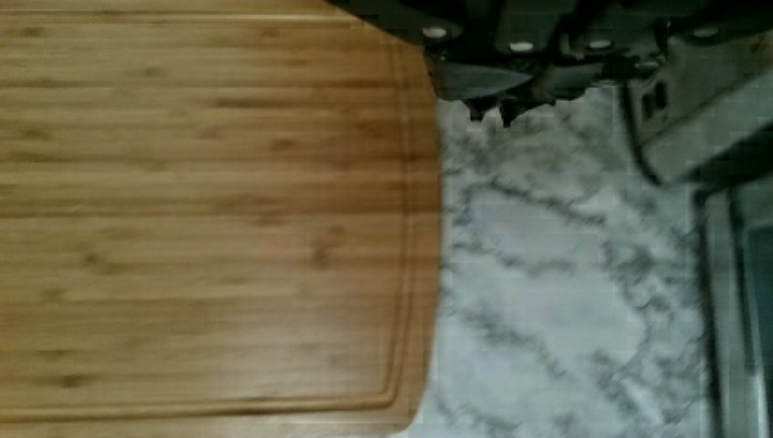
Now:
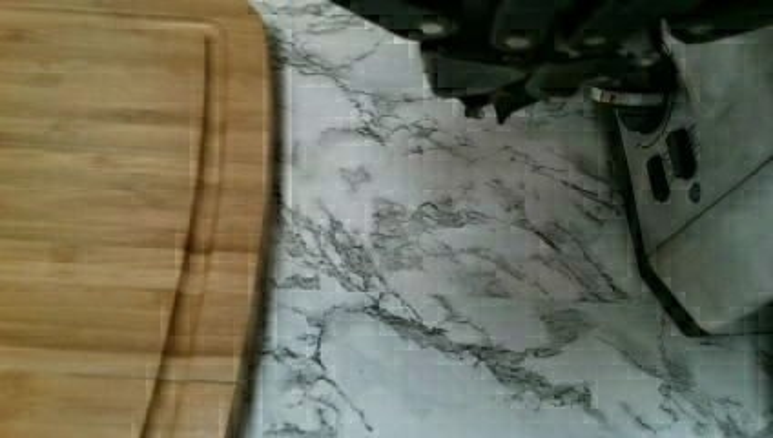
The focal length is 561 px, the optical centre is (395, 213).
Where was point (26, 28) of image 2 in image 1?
[274, 29]
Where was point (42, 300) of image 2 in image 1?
[338, 189]
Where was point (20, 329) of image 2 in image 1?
[332, 204]
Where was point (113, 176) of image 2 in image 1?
[354, 121]
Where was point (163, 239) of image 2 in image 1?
[388, 155]
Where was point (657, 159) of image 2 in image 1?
[647, 95]
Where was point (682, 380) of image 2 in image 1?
[653, 207]
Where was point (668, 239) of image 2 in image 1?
[650, 139]
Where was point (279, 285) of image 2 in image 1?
[444, 173]
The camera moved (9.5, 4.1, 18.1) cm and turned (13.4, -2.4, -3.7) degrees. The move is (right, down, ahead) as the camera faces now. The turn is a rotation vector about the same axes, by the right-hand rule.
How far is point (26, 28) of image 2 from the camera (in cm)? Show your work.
In image 1: (274, 29)
Lens distortion: small
With the camera's turn undone = (274, 29) rotated by (-13.4, 2.4, 3.7) degrees = (311, 161)
Disparity in x = 311 - 26 = 285 px
Pixels from centre = 311 - 395 = -84 px
Depth = (focal length * move right - pixels from centre * move ahead) / disparity = (561 * 9.5 - (-84) * 18.1) / 285 = (5329.5 - (-1520.4)) / 285 = 6849.9 / 285 = 24.0 cm
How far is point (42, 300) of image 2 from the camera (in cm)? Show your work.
In image 1: (338, 189)
Lens distortion: small
With the camera's turn undone = (338, 189) rotated by (-13.4, 2.4, 3.7) degrees = (358, 318)
Disparity in x = 358 - 42 = 316 px
Pixels from centre = 358 - 395 = -37 px
Depth = (focal length * move right - pixels from centre * move ahead) / disparity = (561 * 9.5 - (-37) * 18.1) / 316 = (5329.5 - (-669.7)) / 316 = 5999.2 / 316 = 19.0 cm
